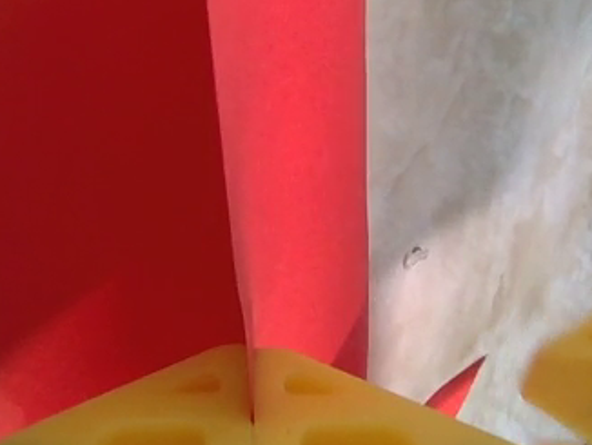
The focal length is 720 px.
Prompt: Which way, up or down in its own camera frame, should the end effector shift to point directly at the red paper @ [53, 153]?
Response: up

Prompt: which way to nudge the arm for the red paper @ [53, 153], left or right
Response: left

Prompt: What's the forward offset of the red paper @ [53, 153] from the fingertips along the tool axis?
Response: 0.015 m

